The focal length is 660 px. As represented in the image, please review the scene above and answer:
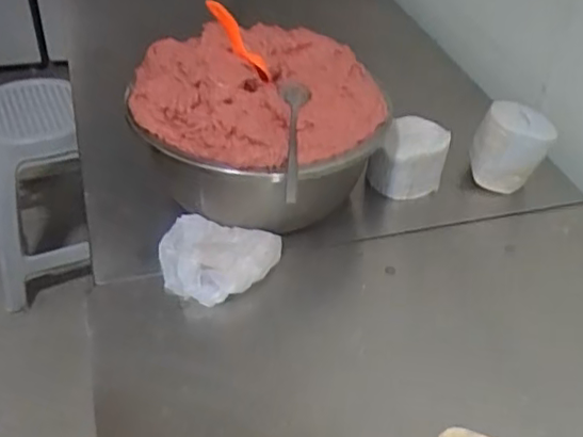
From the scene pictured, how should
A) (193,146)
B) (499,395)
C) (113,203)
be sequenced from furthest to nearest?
1. (113,203)
2. (193,146)
3. (499,395)

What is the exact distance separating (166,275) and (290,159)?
0.178 meters

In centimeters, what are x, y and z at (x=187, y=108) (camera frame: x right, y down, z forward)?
(-10.6, -11.2, 66.8)

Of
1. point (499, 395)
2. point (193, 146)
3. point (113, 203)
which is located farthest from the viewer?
point (113, 203)

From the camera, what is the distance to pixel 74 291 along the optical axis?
5.623ft

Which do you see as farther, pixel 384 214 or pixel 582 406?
pixel 384 214

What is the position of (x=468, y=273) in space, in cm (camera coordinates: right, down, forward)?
(19.5, 6.0, 72.1)

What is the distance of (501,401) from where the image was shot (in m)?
0.595

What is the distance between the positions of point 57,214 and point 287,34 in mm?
1256

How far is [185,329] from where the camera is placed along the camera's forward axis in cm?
63.9

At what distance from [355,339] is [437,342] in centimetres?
8.2

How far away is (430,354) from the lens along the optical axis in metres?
0.630

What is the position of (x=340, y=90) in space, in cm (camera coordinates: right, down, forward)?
(5.4, -14.2, 72.7)

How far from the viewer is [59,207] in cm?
186.0

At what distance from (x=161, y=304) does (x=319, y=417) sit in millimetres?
201

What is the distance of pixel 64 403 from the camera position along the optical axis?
1.529 metres

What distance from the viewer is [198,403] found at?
0.573 metres

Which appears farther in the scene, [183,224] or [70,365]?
[70,365]

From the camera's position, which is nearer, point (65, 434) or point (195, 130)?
point (195, 130)

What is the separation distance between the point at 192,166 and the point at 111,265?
166mm

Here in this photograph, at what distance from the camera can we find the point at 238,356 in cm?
61.8

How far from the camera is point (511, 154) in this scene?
784 mm

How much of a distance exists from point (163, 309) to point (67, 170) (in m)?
1.196
